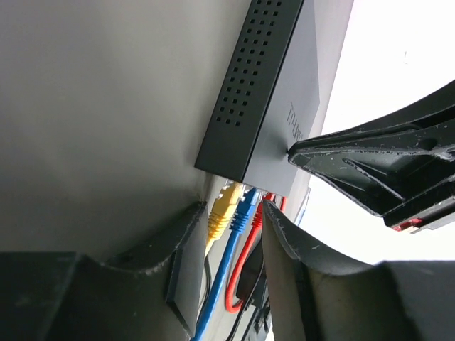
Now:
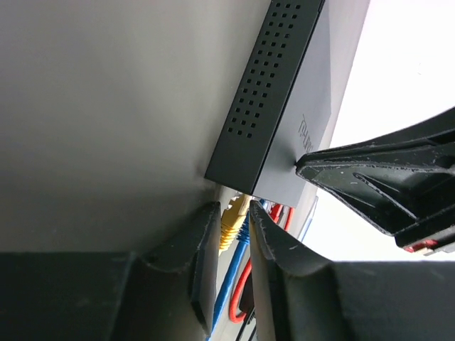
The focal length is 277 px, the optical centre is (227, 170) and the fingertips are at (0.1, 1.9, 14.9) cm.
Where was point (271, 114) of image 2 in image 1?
[259, 102]
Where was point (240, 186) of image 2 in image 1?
[230, 174]
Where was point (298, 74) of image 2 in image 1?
[284, 61]
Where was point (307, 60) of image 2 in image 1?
[293, 46]
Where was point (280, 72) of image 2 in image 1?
[266, 60]
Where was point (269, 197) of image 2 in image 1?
[260, 185]
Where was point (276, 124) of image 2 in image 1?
[264, 112]
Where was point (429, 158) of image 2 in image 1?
[412, 142]
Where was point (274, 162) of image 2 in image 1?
[264, 150]
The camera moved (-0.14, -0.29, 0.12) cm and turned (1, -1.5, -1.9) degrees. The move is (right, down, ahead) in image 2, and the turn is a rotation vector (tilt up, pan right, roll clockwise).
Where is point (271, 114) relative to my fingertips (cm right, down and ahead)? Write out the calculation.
Same point in image 1: (259, 102)
Lens distortion: small
With the camera's turn undone = (259, 102) rotated by (-1, 1.5, 1.9) degrees = (268, 108)
Parallax in y = 108 − 114 = -6 px, too small to triangulate
Depth by eye ≈ 13.7 cm
Right of the camera = (x − centre x) × depth ÷ focal length = (271 − 227) × 13.7 ÷ 277 = 2.2 cm
Down from the camera = (y − centre y) × depth ÷ focal length = (114 − 170) × 13.7 ÷ 277 = -2.8 cm
Offset = (right, down, depth) − fingertips = (2.2, -2.8, 13.7) − (0.1, 1.9, 14.9) = (2.1, -4.7, -1.2) cm
Would the fingertips close on that exact spot? no
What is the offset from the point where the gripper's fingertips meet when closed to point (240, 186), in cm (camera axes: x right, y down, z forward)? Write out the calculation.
Same point in image 1: (230, 174)
Lens distortion: small
With the camera's turn undone = (230, 174) rotated by (-1, 1.5, 1.9) degrees = (237, 179)
Parallax in y = 179 − 186 = -7 px, too small to triangulate
Depth by eye ≈ 13.0 cm
Right of the camera = (x − centre x) × depth ÷ focal length = (240 − 227) × 13.0 ÷ 277 = 0.6 cm
Down from the camera = (y − centre y) × depth ÷ focal length = (186 − 170) × 13.0 ÷ 277 = 0.8 cm
Offset = (right, down, depth) − fingertips = (0.6, 0.8, 13.0) − (0.1, 1.9, 14.9) = (0.5, -1.1, -1.9) cm
Would the fingertips close on that exact spot? no
